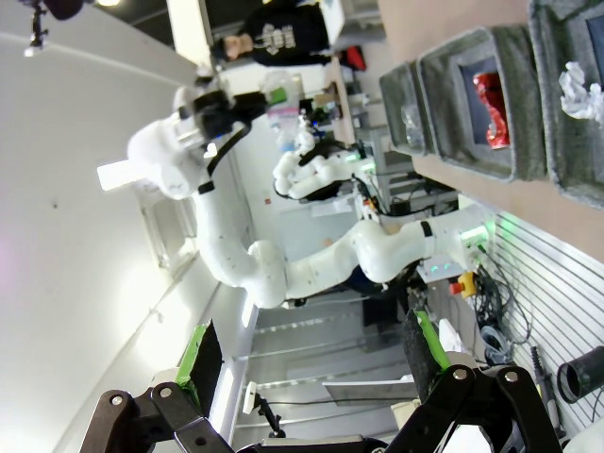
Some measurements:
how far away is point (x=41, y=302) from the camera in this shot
148.7 cm from the camera.
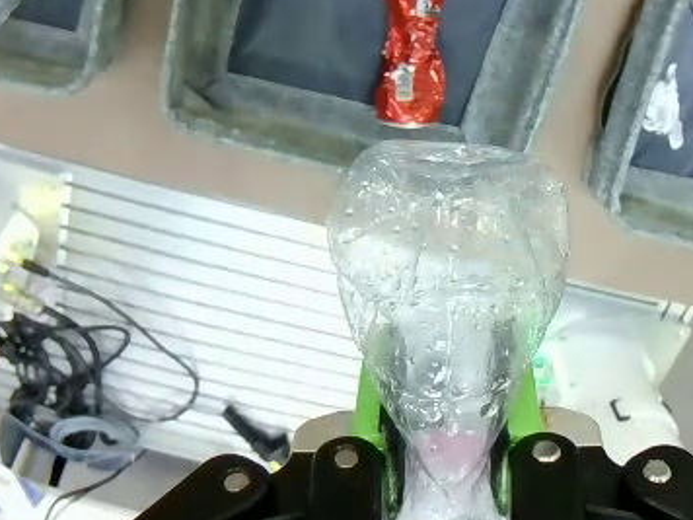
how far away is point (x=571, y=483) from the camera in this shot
10.2 cm from the camera.
